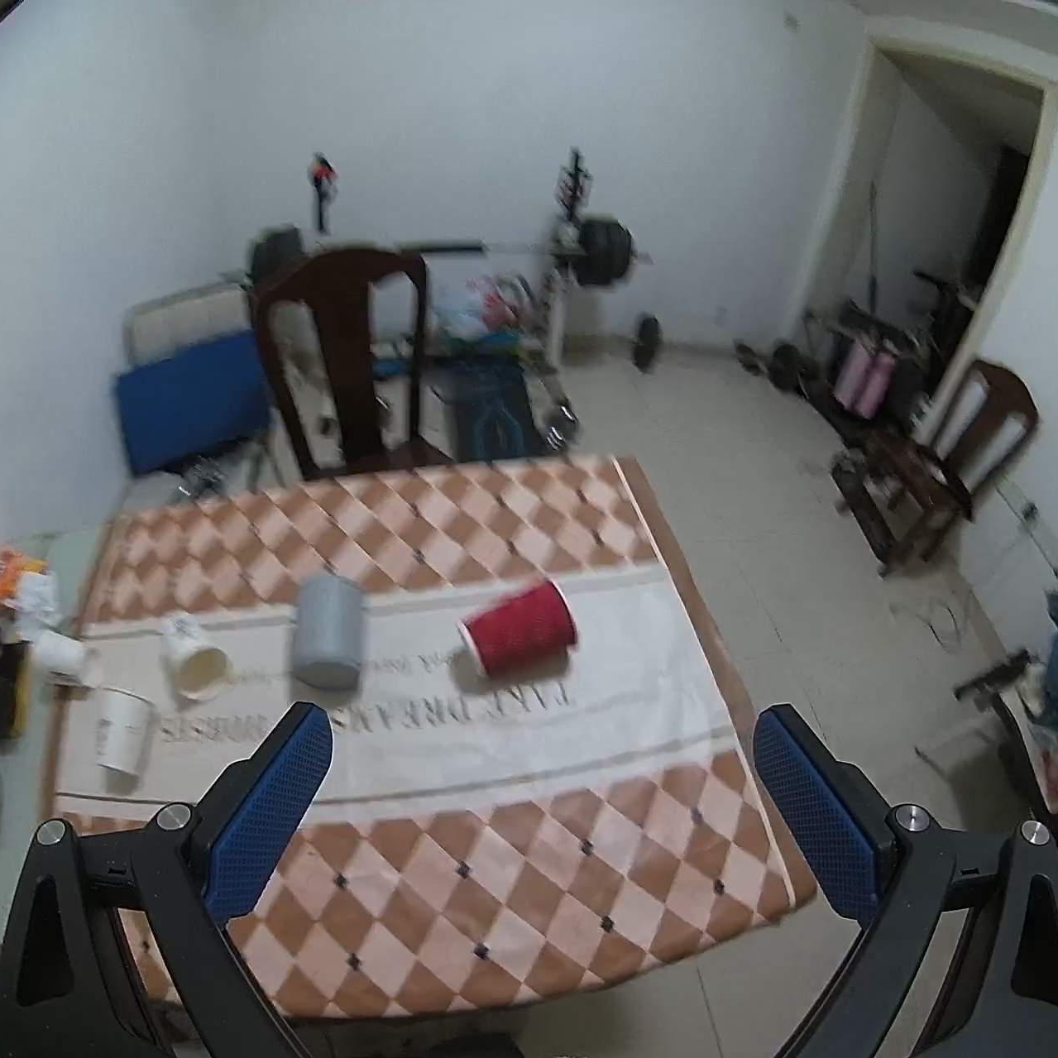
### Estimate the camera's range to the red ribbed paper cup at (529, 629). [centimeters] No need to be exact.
52 cm.

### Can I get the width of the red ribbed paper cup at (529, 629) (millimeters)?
Looks like 74 mm.

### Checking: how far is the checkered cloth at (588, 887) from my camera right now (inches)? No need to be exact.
It's about 16 in away.

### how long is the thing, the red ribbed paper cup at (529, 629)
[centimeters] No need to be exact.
11 cm.

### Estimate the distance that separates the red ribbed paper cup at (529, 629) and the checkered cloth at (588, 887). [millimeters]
They're about 270 mm apart.

